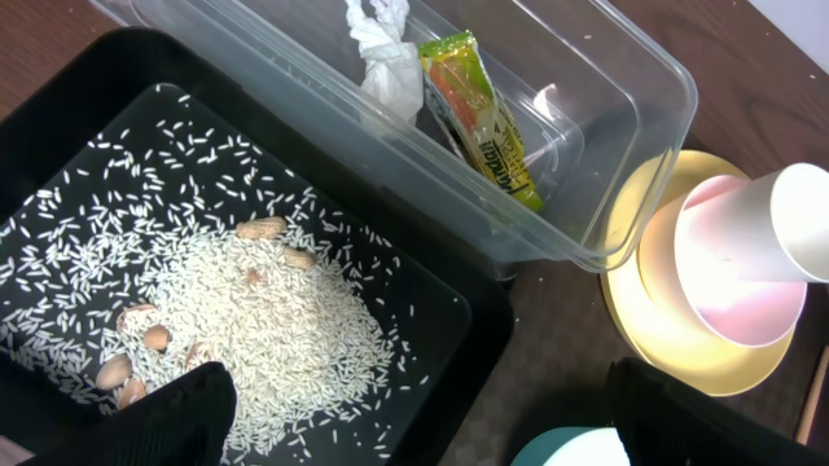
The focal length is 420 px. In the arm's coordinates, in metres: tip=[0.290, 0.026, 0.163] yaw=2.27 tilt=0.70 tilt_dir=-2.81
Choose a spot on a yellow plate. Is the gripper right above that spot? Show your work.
Yellow plate: at (723, 368)
Where the gripper would land: (334, 338)
Gap right in the image ≈ 0.289 m
Gap up in the image ≈ -0.023 m
Image right, in the arm's axes = (cos(yaw), sin(yaw)) = (cos(2.27), sin(2.27)) = (-0.644, 0.765)
Image up, in the arm's axes = (-sin(yaw), cos(yaw)) = (-0.765, -0.644)
Move = gap right × image right + gap up × image up = 0.289 × (-0.644, 0.765) + (-0.023) × (-0.765, -0.644) = (-0.169, 0.236) m
Target = tip + move = (0.290, 0.026) + (-0.169, 0.236) = (0.121, 0.262) m
Distance to move = √((-0.169)² + 0.236²) = 0.290 m
Lined up (within 0.02 m)? 0.290 ≥ 0.02, so no
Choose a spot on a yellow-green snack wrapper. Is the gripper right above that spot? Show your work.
Yellow-green snack wrapper: at (464, 101)
Where the gripper would land: (334, 338)
Gap right in the image ≈ 0.075 m
Gap up in the image ≈ 0.153 m
Image right, in the arm's axes = (cos(yaw), sin(yaw)) = (cos(2.27), sin(2.27)) = (-0.644, 0.765)
Image up, in the arm's axes = (-sin(yaw), cos(yaw)) = (-0.765, -0.644)
Move = gap right × image right + gap up × image up = 0.075 × (-0.644, 0.765) + 0.153 × (-0.765, -0.644) = (-0.165, -0.041) m
Target = tip + move = (0.290, 0.026) + (-0.165, -0.041) = (0.125, -0.015) m
Distance to move = √((-0.165)² + (-0.041)²) = 0.170 m
Lined up (within 0.02 m)? 0.170 ≥ 0.02, so no
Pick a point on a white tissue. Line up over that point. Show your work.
White tissue: at (393, 83)
Where the gripper would land: (334, 338)
Gap right in the image ≈ 0.024 m
Gap up in the image ≈ 0.152 m
Image right, in the arm's axes = (cos(yaw), sin(yaw)) = (cos(2.27), sin(2.27)) = (-0.644, 0.765)
Image up, in the arm's axes = (-sin(yaw), cos(yaw)) = (-0.765, -0.644)
Move = gap right × image right + gap up × image up = 0.024 × (-0.644, 0.765) + 0.152 × (-0.765, -0.644) = (-0.132, -0.080) m
Target = tip + move = (0.290, 0.026) + (-0.132, -0.080) = (0.158, -0.054) m
Distance to move = √((-0.132)² + (-0.080)²) = 0.154 m
Lined up before the move (within 0.02 m)? 0.154 ≥ 0.02, so no
